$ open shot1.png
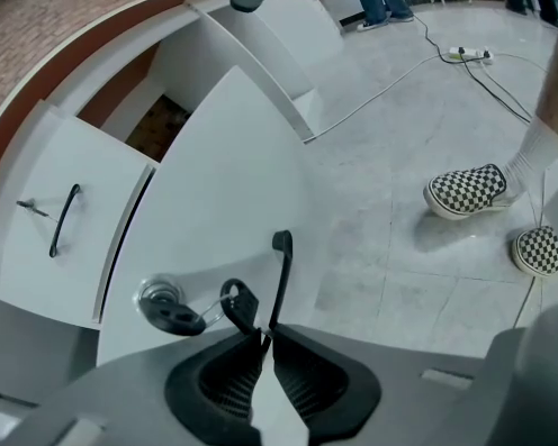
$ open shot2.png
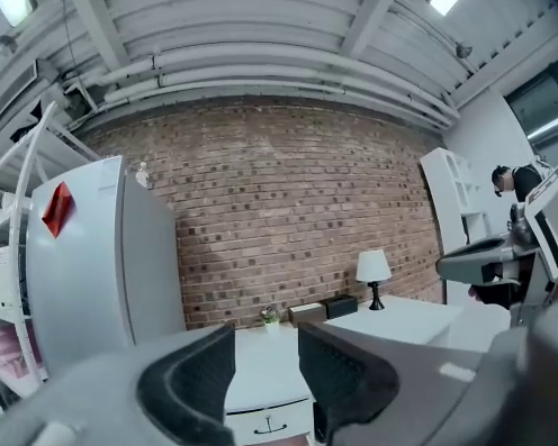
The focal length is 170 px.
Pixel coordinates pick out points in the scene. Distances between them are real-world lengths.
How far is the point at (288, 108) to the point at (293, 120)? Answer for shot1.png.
~0.060 m.
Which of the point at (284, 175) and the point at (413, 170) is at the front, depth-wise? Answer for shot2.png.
The point at (284, 175).
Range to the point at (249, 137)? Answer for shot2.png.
~1.196 m.
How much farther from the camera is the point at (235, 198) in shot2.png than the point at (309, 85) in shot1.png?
0.276 m.
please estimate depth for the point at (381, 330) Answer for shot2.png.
~0.638 m.
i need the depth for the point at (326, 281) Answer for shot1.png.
~0.447 m.
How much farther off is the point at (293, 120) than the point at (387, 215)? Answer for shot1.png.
~0.254 m.
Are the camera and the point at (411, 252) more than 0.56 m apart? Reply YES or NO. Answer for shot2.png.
YES.
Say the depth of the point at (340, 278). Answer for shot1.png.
~0.433 m.
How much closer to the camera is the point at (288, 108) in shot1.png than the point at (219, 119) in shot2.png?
0.546 m.
